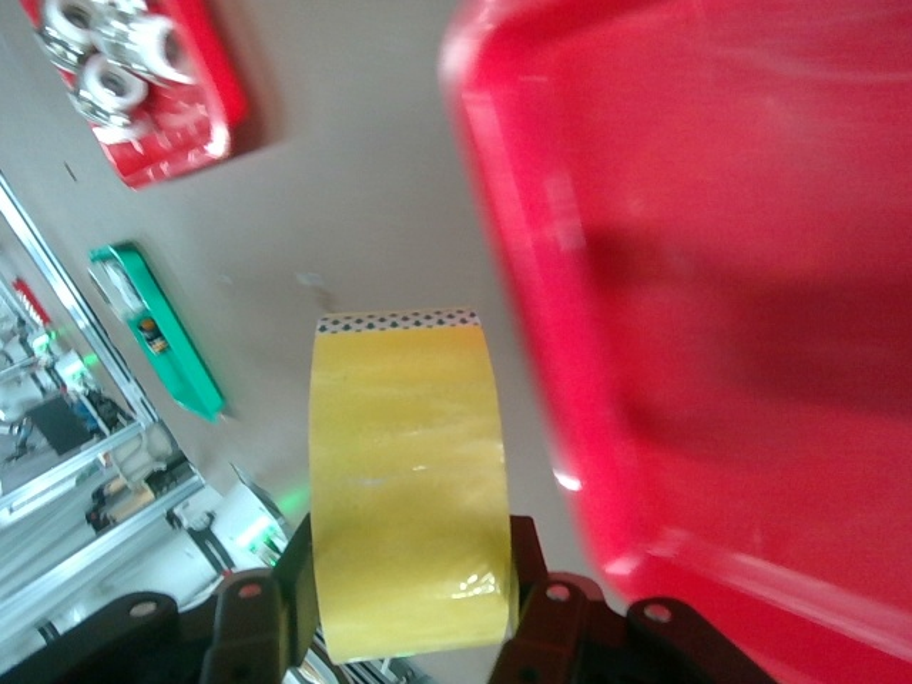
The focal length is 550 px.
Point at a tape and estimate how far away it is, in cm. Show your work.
Location: (409, 512)
Edge pixels: (399, 314), (417, 651)
Span in the image = √((417 - 399)² + (651 - 314)²) = 337 px
Actual span ≈ 9.3 cm
Depth = focal length × actual span / span in the image = 550 × 9.3 / 337 = 15.2 cm
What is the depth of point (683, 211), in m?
0.216
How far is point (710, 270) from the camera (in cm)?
22.1
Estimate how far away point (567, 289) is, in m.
0.265
